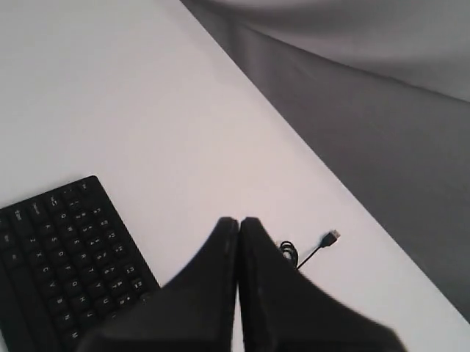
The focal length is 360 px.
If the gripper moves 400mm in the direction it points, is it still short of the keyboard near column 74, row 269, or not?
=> no
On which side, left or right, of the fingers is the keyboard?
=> left
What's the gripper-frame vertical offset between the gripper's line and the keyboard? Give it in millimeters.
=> 175mm down
